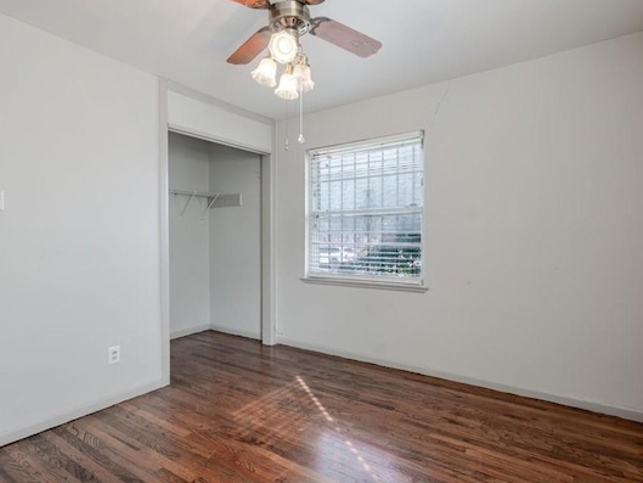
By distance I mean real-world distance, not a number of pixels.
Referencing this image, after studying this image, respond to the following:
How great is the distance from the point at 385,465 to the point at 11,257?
2432mm

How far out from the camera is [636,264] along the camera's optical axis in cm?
254

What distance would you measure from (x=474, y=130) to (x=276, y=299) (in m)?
2.58

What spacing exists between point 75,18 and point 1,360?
2.05 metres

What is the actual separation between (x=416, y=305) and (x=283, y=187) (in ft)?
6.12

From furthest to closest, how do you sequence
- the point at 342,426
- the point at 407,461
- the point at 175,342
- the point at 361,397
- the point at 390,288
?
the point at 175,342
the point at 390,288
the point at 361,397
the point at 342,426
the point at 407,461

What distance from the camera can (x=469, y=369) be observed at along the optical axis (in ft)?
10.4

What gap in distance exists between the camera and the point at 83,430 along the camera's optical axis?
2.39 meters

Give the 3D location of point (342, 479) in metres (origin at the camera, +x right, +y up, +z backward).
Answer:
(0.10, -1.18, -1.92)

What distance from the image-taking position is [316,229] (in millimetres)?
4115

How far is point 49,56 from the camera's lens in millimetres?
2430

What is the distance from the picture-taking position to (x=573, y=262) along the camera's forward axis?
2.74 meters

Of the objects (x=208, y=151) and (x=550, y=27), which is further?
(x=208, y=151)

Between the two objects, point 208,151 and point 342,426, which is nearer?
point 342,426

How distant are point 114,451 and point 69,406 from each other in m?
0.63

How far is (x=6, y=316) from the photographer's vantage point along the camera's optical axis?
2228 millimetres

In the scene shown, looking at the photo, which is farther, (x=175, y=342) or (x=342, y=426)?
(x=175, y=342)

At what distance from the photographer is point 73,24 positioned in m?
2.35

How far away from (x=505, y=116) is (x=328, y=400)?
2503 mm

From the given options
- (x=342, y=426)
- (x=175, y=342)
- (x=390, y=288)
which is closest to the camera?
(x=342, y=426)

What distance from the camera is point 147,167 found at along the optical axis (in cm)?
300

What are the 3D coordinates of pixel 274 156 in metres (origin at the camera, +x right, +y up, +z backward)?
(-0.52, 0.93, -4.28)

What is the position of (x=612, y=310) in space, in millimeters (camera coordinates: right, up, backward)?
(1920, -459, -2619)
